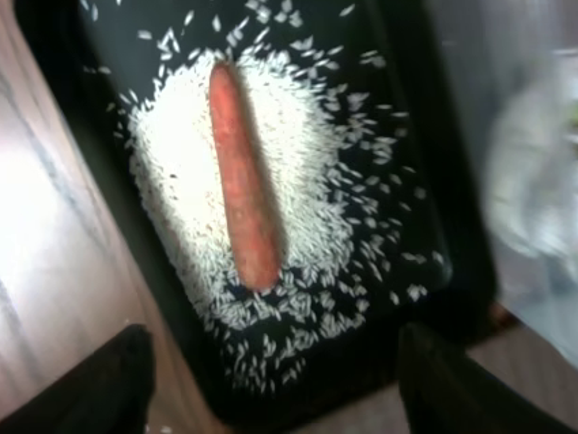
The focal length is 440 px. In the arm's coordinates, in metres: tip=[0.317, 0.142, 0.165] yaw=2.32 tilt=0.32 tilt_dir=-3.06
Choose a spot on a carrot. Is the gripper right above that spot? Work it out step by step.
Carrot: at (248, 218)
Spot straight below the gripper: (212, 187)
Error right in the image ≈ 0.017 m
Error up in the image ≈ -0.014 m
Image right, in the arm's axes = (cos(yaw), sin(yaw)) = (cos(2.32), sin(2.32)) = (-0.681, 0.732)
Image up, in the arm's axes = (-sin(yaw), cos(yaw)) = (-0.732, -0.681)
Move = error right · image right + error up · image up = 0.017 · (-0.681, 0.732) + (-0.014) · (-0.732, -0.681) = (-0.001, 0.022) m
New position = tip + move = (0.317, 0.142) + (-0.001, 0.022) = (0.316, 0.164) m
Length of the move = √((-0.001)² + 0.022²) = 0.022 m
Lined up (within 0.02 m)? 0.022 ≥ 0.02, so no
